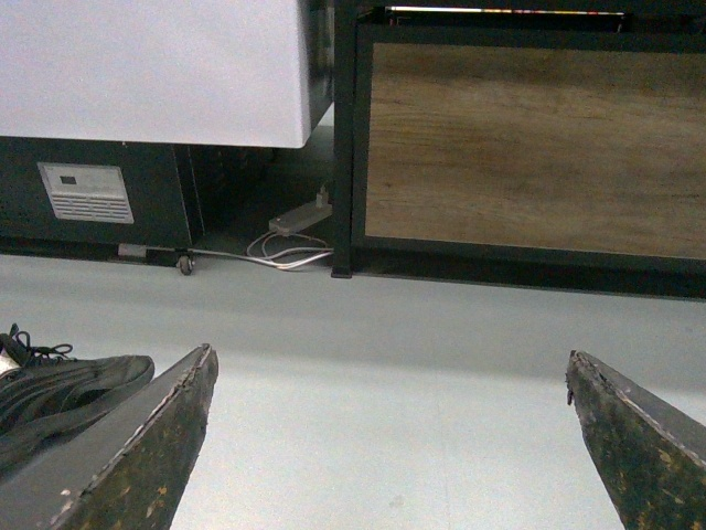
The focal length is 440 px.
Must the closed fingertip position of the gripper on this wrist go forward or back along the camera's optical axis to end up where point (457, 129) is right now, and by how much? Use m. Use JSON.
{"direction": "forward", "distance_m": 0.754}

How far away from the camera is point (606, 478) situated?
0.086 meters

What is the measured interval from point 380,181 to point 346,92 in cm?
18.9

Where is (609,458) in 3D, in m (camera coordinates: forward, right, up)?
(0.084, 0.050, -0.037)

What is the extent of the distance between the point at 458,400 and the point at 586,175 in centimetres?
51.8

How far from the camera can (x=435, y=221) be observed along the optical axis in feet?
3.166

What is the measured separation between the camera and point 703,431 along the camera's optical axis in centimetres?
7.2

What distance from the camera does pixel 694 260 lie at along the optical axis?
963mm

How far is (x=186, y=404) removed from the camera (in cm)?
8.3

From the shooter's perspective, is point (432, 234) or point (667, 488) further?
point (432, 234)

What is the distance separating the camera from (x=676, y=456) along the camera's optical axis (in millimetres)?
69

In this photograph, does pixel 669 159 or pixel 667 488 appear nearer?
pixel 667 488

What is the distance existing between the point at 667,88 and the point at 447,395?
685 millimetres

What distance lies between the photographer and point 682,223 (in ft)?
3.032

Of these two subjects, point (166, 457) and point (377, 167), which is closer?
point (166, 457)

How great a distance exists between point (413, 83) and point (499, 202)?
30.4 centimetres

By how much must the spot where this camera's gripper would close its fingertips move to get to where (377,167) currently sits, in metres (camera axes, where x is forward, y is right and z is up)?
(0.808, 0.044, 0.233)

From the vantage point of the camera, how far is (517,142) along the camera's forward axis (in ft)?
2.816

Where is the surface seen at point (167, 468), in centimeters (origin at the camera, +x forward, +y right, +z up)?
(7.8, -3.3, -3.6)

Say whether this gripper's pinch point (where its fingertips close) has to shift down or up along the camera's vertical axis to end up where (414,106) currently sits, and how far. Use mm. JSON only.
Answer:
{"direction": "up", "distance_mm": 333}

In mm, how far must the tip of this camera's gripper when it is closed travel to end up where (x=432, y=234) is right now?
903

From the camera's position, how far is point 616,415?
8.2cm

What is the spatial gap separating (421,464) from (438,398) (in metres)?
0.135

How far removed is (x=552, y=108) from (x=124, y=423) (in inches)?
36.05

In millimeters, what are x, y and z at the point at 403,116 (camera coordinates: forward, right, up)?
(852, 99, 297)
